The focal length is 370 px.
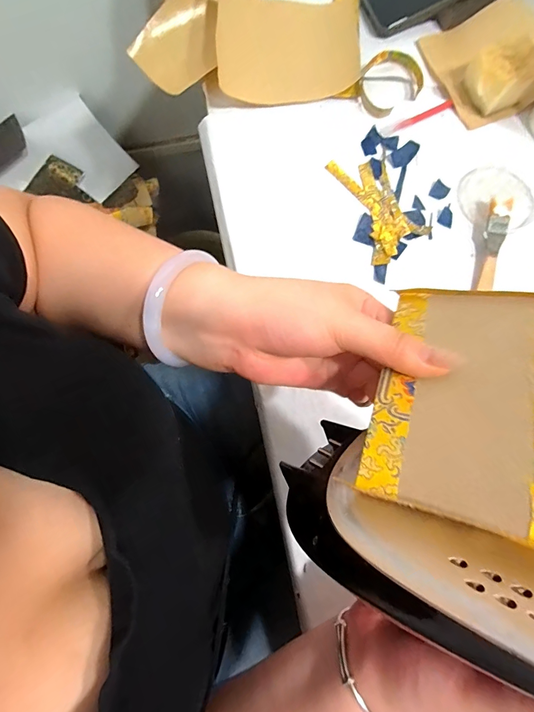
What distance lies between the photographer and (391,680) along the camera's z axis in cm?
22.5

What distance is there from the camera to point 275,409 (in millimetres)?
375

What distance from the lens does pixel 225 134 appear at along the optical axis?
448 mm

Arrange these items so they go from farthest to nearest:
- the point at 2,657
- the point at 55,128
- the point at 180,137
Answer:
the point at 180,137 > the point at 55,128 > the point at 2,657

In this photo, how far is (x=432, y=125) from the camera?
0.442 meters

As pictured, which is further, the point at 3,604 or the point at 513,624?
the point at 3,604

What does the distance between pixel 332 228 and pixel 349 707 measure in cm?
41.7

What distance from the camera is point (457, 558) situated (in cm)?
15.9

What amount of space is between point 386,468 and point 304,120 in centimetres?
42.4

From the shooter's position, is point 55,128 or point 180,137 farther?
point 180,137

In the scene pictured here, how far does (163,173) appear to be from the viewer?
86.5 cm

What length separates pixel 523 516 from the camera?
0.157 meters

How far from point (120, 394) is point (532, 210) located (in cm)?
48.1

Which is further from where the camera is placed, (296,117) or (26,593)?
(296,117)

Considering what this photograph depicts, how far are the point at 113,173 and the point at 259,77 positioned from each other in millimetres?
427

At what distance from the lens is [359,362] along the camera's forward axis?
0.832 feet

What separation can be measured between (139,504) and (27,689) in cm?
13.0

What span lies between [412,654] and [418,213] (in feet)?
1.330

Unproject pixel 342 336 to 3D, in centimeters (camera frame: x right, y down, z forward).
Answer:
(4.2, -1.1, 20.8)

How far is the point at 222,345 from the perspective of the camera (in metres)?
0.238

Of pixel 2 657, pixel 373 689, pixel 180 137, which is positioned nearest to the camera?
pixel 2 657

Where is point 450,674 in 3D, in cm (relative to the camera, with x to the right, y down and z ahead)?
(10.4, 18.1, 20.9)

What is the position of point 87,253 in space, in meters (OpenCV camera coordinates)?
(-0.132, -0.075, 0.271)
